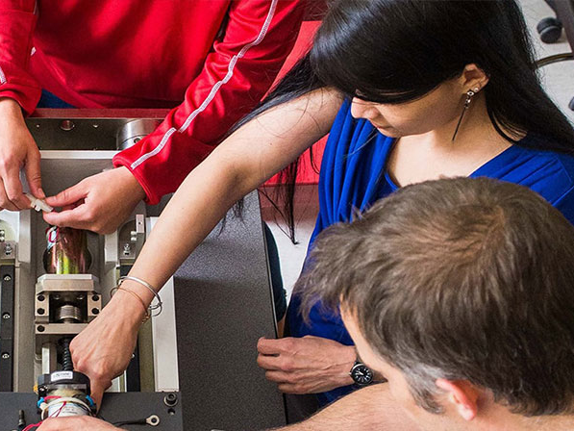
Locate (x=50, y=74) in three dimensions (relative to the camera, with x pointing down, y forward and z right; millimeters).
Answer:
(-284, 1667, -477)

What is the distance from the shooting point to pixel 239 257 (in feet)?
4.97

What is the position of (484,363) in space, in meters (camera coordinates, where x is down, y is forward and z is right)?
(0.14, 0.77, 0.18)

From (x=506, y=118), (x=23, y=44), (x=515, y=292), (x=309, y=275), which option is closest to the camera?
(x=515, y=292)

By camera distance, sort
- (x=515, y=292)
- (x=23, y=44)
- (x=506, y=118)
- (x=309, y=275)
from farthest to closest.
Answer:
(x=23, y=44) → (x=506, y=118) → (x=309, y=275) → (x=515, y=292)

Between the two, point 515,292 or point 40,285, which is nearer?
point 515,292

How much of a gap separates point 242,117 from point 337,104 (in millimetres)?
174

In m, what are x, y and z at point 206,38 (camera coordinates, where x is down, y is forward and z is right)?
(-0.32, 1.52, -0.15)

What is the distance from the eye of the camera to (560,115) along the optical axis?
1165 mm

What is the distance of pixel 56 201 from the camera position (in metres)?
1.30

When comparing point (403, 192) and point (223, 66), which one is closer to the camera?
point (403, 192)

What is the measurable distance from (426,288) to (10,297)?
69cm

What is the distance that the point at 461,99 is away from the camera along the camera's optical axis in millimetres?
1131

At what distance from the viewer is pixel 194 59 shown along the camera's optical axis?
1.55 metres

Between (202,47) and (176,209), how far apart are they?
384mm

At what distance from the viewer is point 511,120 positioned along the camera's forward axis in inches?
45.7

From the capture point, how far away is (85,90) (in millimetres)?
1626

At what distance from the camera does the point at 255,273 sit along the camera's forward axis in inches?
58.8

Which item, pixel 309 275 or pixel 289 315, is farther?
pixel 289 315

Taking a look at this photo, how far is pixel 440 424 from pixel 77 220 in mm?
652

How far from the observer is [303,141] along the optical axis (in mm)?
1338

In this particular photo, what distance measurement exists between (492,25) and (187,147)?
588mm

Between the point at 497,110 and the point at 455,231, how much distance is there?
454 mm
